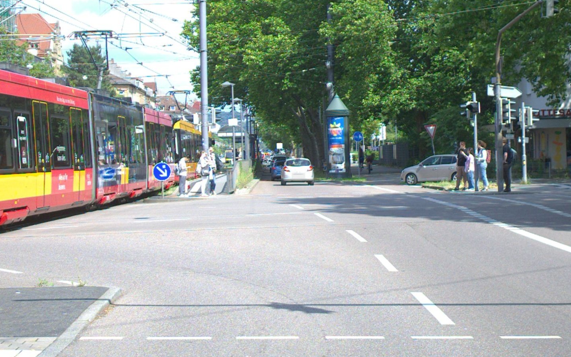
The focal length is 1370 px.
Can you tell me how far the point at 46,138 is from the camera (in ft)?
97.1

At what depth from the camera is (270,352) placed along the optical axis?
1019 centimetres

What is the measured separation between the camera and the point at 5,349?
33.7 feet

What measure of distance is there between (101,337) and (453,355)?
2.83 metres

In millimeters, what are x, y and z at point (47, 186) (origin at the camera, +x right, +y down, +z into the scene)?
(-5171, 185, 29553)

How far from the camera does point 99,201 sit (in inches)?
1434

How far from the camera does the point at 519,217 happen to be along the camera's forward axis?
30305mm

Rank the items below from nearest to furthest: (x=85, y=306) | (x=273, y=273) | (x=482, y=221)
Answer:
1. (x=85, y=306)
2. (x=273, y=273)
3. (x=482, y=221)

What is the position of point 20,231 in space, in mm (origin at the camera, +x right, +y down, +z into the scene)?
(-5360, 1062, 27533)

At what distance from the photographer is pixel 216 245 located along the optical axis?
22.6 meters

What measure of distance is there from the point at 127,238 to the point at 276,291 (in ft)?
33.1

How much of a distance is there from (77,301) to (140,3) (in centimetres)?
3712

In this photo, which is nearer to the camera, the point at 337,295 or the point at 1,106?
the point at 337,295

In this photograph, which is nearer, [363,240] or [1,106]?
[363,240]

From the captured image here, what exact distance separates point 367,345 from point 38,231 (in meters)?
17.8

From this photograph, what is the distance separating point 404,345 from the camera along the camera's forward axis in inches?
416

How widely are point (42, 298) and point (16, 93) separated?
14434 mm

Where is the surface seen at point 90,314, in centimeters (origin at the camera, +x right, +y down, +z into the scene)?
(-173, 120, 1210)

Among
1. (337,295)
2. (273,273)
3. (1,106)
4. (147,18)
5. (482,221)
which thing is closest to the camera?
(337,295)

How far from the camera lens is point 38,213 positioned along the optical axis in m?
29.1

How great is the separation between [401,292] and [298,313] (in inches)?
98.2

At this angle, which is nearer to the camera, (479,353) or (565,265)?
(479,353)

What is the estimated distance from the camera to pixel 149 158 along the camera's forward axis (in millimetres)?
44923
